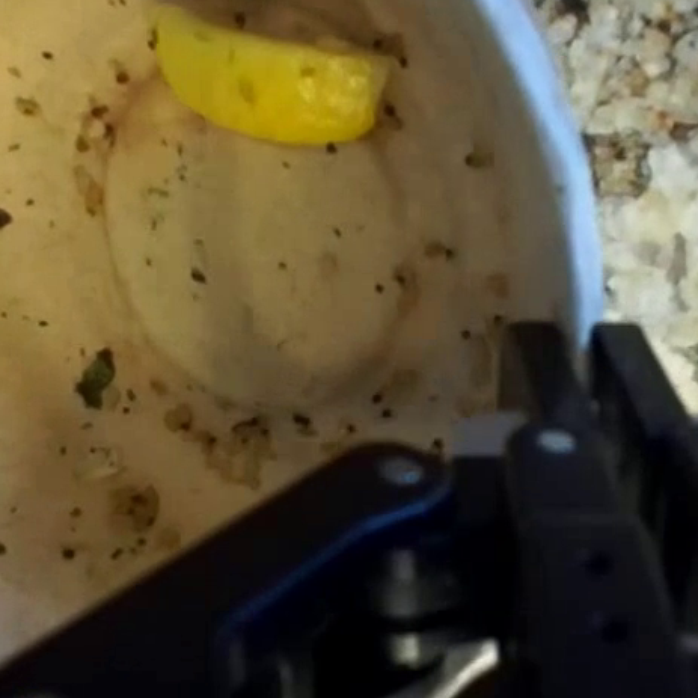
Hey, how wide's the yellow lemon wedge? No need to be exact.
22 mm
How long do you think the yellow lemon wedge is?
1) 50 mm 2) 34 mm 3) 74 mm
1
